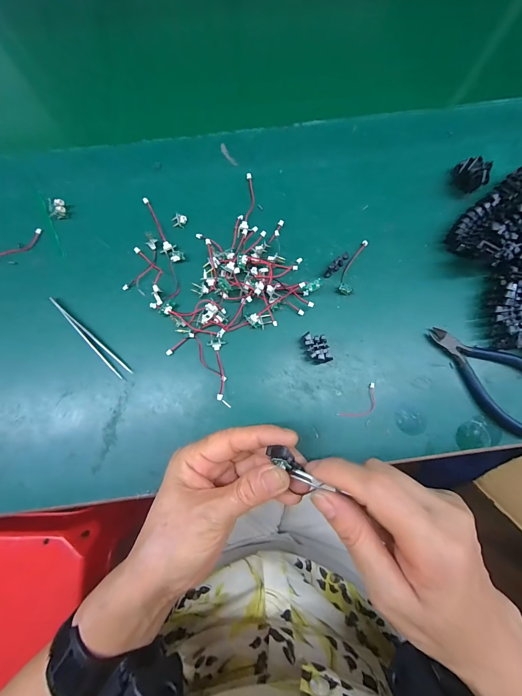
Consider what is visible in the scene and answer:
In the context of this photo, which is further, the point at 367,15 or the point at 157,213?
the point at 367,15

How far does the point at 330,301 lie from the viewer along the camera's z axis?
28.8 centimetres

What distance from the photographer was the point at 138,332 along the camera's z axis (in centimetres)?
27.9

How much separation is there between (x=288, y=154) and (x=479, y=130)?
0.695 feet

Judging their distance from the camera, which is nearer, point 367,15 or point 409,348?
point 409,348

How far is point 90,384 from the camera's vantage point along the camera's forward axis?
0.901 feet

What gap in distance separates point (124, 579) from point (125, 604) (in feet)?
0.05

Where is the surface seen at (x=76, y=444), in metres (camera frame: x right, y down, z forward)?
(-0.163, 0.085, 0.268)

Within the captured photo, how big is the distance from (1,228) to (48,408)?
192 mm

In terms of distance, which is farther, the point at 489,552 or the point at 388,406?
the point at 489,552

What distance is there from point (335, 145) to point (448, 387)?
272 mm

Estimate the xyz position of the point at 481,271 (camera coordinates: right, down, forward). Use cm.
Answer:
(21.6, -7.5, 29.7)

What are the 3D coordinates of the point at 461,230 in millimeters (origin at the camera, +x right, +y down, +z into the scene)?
(185, -109, 281)

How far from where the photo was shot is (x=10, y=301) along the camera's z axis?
292mm

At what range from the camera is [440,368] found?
0.28m

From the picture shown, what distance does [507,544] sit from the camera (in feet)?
1.16

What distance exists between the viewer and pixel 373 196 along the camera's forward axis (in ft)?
1.02

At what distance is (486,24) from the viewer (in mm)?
826

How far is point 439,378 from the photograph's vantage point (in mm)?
277

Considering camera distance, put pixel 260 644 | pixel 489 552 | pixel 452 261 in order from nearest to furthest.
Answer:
pixel 260 644
pixel 452 261
pixel 489 552

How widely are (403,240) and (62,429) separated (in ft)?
1.20

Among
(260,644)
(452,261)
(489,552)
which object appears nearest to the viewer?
(260,644)

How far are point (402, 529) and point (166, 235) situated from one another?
296mm
